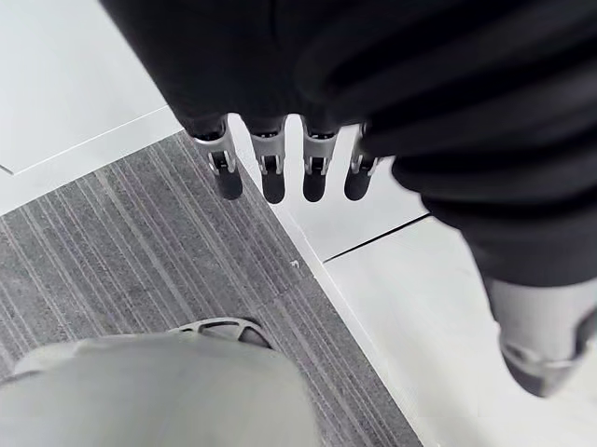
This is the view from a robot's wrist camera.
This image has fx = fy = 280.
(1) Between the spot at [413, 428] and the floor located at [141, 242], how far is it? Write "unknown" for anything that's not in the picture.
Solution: 71.3 centimeters
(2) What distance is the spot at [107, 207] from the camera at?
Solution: 57.4 centimeters
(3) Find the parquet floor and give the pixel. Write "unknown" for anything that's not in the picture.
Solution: unknown
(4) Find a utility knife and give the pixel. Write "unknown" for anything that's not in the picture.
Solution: unknown
